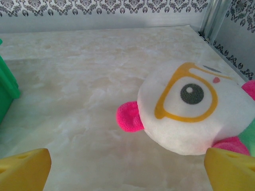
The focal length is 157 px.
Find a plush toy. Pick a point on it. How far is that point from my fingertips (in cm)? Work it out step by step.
Where the fingertips would meet: at (128, 156), depth ≈ 9.3 cm
Plush toy: at (187, 111), depth ≈ 13.7 cm
Ahead = object depth − fingertip depth = 13.7 − 9.3 = 4.4 cm
Right of the fingertips ≈ 5.2 cm
Down from the fingertips ≈ -2.3 cm
Total distance = √(ahead² + right² + down²) = √(4.4² + 5.2² + (-2.3)²) = 7.2 cm
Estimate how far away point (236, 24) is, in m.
0.37
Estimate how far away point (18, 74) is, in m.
0.28
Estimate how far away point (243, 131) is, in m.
0.13
